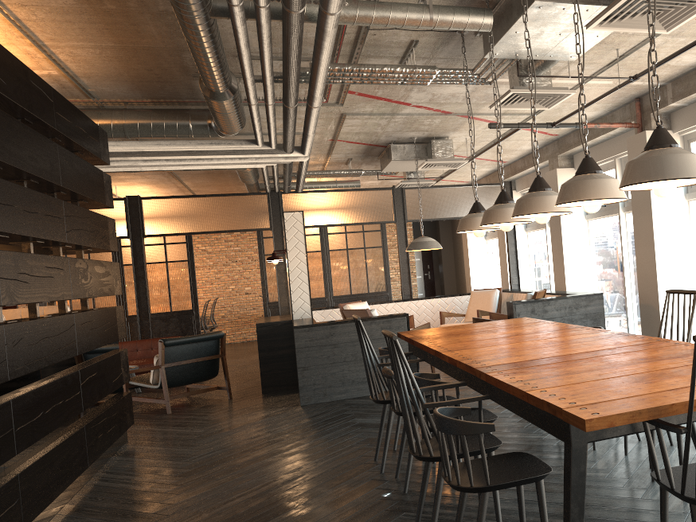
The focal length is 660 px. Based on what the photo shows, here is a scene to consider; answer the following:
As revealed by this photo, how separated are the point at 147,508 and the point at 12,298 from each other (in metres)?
1.44

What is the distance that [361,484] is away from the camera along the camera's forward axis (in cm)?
424

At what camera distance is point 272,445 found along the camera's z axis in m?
5.64

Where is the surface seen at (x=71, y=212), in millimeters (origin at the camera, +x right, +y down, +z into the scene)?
(-1859, -334, 5414)

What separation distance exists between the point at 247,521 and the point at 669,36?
15.6 ft

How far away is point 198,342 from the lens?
8126 millimetres

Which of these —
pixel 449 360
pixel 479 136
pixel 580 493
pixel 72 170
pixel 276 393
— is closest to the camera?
pixel 580 493

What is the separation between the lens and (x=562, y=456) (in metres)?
4.11

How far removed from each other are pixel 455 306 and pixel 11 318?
632cm

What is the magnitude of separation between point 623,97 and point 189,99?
14.9 ft

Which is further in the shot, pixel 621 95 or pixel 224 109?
pixel 621 95

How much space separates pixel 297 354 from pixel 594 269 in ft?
16.4

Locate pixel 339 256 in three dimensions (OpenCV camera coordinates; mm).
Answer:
(-120, -77, 12538)

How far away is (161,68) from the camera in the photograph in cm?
604

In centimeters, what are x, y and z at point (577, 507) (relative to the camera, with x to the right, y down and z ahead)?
(78, 87, 219)

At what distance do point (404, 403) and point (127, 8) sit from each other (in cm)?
324

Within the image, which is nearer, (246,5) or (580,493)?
(580,493)

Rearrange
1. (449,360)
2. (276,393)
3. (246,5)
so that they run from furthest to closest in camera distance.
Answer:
(276,393) → (246,5) → (449,360)

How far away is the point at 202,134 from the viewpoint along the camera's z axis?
7055 mm

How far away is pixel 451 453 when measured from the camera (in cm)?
275

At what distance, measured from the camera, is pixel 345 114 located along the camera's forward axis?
772 cm

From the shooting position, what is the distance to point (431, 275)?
18996mm

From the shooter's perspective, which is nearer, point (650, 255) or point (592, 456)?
point (592, 456)
